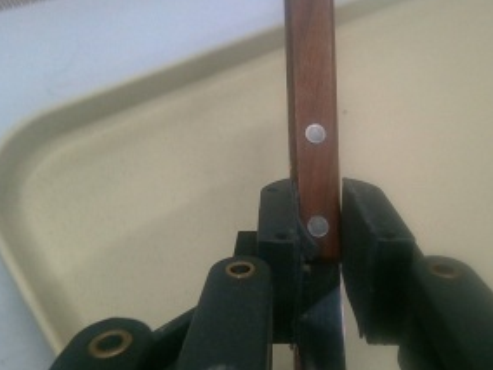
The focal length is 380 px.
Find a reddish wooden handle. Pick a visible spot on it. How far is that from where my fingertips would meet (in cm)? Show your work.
Where the fingertips would meet: at (311, 231), depth ≈ 11.4 cm
Reddish wooden handle: at (306, 160), depth ≈ 9.8 cm
Forward = object depth - fingertip depth = 9.8 - 11.4 = -1.6 cm
Right of the fingertips ≈ -0.3 cm
Down from the fingertips ≈ -1.9 cm
Straight-line distance = √(forward² + right² + down²) = √((-1.6)² + (-0.3)² + (-1.9)²) = 2.5 cm
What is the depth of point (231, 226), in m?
0.14
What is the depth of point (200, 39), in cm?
18.9
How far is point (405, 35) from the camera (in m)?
0.22
